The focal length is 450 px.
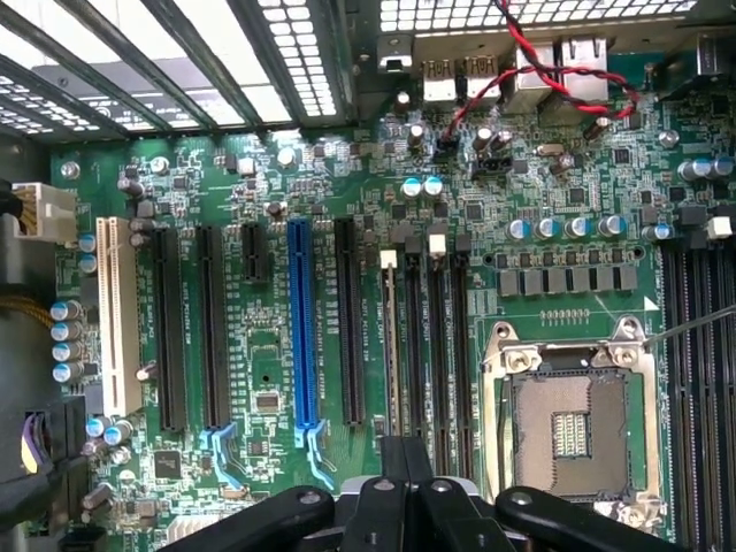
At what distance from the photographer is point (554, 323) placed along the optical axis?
0.202 metres

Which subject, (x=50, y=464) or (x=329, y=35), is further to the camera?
(x=50, y=464)

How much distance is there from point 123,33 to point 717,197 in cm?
23.8

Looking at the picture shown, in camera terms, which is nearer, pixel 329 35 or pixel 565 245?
pixel 329 35

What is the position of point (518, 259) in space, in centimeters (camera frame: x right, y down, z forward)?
(6.7, -1.0, 20.2)

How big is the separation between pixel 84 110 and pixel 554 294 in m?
0.210

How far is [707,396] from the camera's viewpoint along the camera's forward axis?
196 millimetres

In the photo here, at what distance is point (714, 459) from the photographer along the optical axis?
0.643ft

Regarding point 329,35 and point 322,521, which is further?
point 329,35

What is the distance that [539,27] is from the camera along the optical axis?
16.5 cm

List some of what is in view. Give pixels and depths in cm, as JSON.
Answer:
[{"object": "single processor socket", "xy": [569, 431], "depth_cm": 20.2}]

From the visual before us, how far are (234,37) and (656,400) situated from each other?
8.66 inches

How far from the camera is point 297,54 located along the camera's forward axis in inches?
5.50

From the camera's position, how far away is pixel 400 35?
0.168 meters

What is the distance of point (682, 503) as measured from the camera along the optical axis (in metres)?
0.195

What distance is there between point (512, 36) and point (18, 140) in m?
0.212

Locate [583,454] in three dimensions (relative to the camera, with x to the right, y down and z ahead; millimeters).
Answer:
(97, 78, 201)

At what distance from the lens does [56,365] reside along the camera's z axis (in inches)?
8.26
